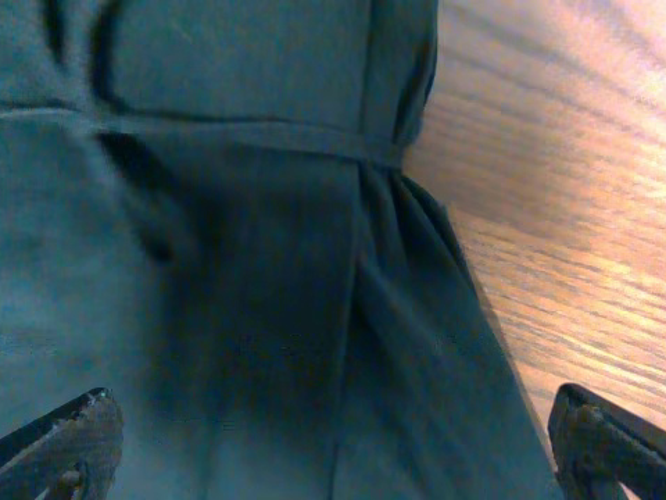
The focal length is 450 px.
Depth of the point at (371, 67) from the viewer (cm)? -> 17.6 centimetres
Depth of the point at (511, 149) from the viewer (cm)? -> 17.9 centimetres
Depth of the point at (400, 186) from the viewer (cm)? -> 17.5 centimetres
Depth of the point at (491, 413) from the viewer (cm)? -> 16.6 centimetres
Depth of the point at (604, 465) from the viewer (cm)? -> 6.7 centimetres
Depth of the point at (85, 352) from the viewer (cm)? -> 17.2 centimetres
